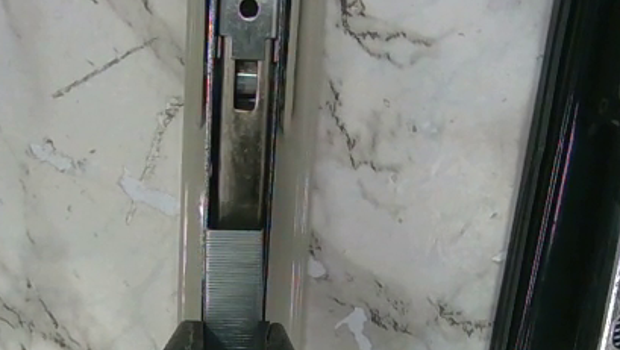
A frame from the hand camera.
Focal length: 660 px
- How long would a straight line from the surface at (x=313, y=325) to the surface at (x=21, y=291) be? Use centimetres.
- 8.7 centimetres
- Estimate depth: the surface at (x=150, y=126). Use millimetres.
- 174 millimetres
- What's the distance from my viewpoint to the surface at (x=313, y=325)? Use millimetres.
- 186 millimetres
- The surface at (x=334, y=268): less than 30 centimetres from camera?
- Yes
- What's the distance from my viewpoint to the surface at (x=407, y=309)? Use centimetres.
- 18.4 centimetres
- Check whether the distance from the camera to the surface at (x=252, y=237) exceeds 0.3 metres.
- No
